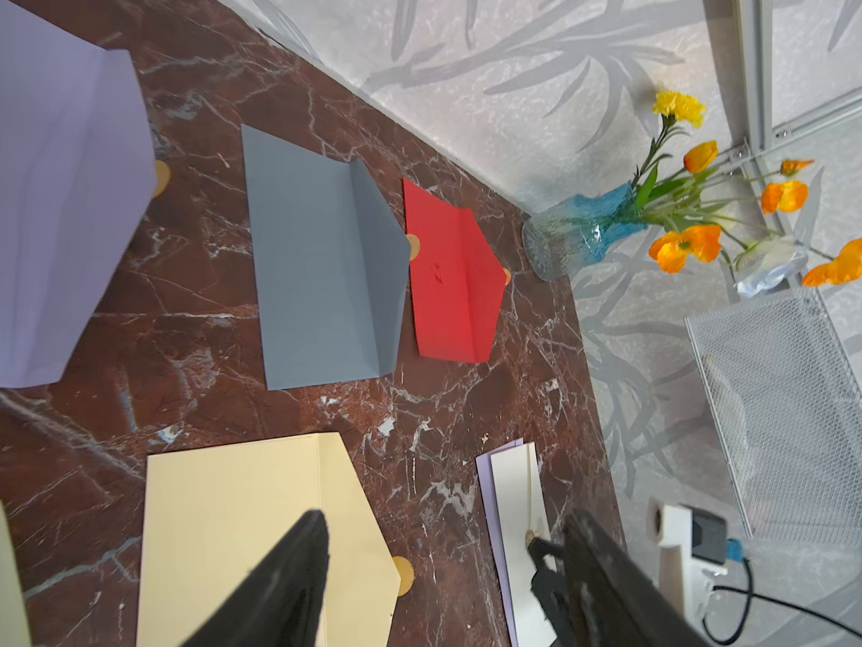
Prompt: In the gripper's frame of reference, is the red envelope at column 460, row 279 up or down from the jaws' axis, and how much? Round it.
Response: Down: 9 centimeters

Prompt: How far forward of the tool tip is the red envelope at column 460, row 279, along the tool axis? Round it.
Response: ~41 centimeters

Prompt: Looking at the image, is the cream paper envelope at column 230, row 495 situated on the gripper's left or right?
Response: Left

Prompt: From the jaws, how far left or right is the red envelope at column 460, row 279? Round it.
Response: Right: 2 centimeters

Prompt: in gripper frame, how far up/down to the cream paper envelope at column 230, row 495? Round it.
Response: Down: 12 centimeters

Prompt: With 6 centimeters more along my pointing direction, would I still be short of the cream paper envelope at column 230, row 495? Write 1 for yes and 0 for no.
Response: 1

